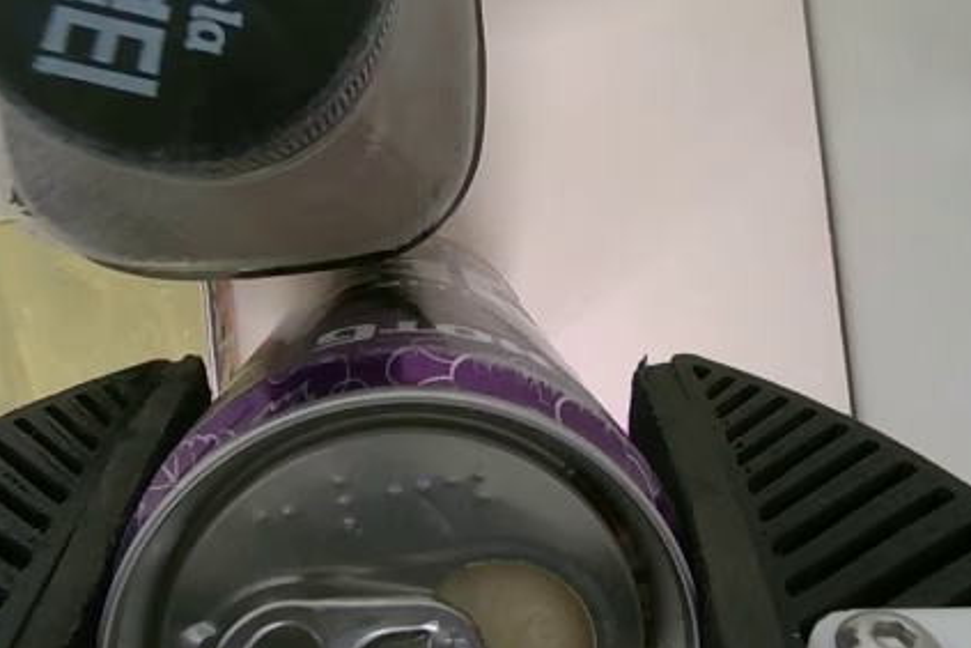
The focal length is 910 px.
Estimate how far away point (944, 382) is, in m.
0.230
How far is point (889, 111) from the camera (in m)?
0.229
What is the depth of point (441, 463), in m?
0.083
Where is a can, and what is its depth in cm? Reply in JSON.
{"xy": [395, 646], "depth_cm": 8.0}
